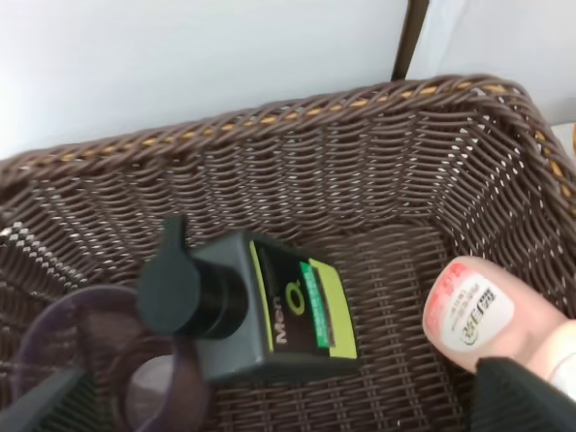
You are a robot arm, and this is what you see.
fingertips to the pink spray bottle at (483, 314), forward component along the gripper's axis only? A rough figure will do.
0.14 metres
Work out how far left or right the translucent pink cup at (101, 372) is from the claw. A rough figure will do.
0.10 metres left
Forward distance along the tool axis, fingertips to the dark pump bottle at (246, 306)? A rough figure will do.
0.11 metres
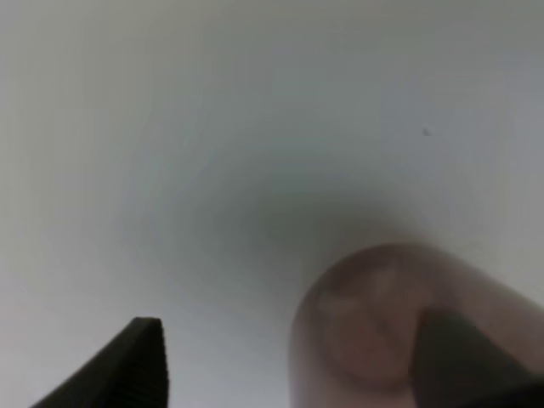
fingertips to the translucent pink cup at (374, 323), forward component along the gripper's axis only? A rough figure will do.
0.03 metres
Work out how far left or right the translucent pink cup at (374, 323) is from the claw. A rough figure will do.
0.03 metres right
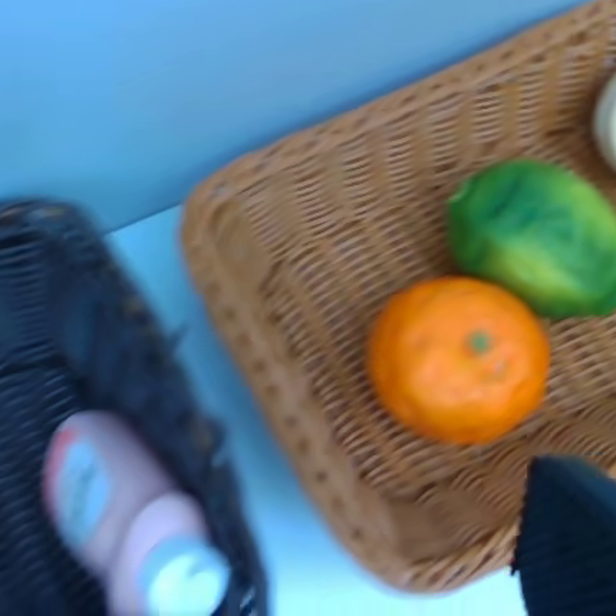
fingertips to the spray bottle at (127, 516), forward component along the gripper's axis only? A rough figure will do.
0.14 metres
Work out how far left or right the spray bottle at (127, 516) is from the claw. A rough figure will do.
0.03 metres left
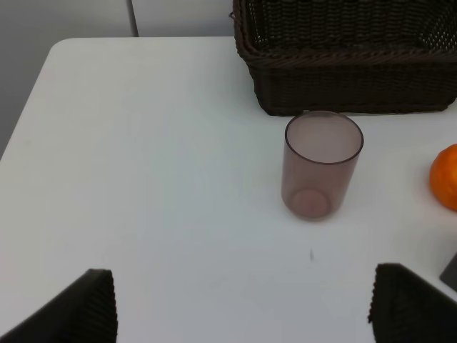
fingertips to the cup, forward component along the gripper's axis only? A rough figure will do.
0.24 metres
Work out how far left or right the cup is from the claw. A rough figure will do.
0.07 metres right
